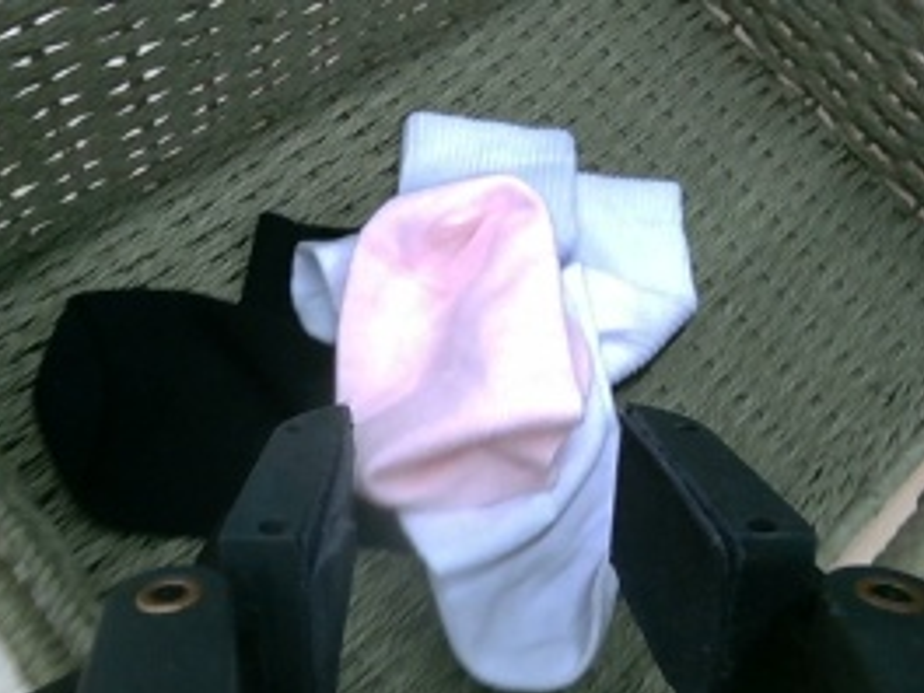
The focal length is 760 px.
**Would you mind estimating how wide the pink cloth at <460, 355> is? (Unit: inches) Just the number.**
2.8

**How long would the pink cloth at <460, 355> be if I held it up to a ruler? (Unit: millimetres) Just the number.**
101

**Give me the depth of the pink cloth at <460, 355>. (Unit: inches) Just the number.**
8.6

